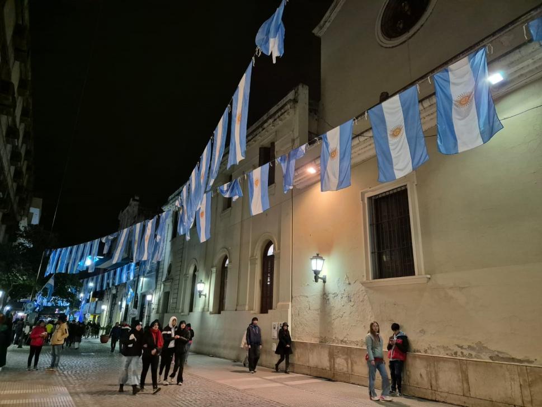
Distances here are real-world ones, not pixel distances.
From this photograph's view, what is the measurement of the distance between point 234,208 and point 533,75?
13.6 metres

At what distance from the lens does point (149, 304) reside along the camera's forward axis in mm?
27274

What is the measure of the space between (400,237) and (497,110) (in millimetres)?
3918

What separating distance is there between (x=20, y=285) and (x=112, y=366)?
1381 centimetres

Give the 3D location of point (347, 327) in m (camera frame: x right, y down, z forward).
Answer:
(2.26, 3.66, 10.55)

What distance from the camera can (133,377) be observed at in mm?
8503

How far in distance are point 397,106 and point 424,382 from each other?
633 cm

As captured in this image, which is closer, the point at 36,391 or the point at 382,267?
the point at 36,391

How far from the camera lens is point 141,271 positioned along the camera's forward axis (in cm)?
3009

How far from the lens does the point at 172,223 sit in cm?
2724

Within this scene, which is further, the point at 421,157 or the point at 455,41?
the point at 455,41

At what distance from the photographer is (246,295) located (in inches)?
627

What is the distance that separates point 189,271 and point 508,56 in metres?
19.0

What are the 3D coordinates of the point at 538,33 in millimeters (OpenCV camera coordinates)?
(4762, -3023, 6351)

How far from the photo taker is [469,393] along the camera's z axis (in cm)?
737

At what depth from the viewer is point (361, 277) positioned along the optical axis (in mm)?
10537

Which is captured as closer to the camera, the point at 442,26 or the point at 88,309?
the point at 442,26

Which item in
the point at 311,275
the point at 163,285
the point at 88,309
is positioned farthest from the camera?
the point at 88,309

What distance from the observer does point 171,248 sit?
1007 inches

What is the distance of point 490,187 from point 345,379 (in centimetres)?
639

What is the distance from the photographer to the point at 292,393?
8695mm

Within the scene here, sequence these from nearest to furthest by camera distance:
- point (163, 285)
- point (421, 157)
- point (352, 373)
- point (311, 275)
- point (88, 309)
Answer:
point (421, 157) < point (352, 373) < point (311, 275) < point (163, 285) < point (88, 309)

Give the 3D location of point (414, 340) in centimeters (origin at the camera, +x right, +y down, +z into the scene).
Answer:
(351, 334, 872)
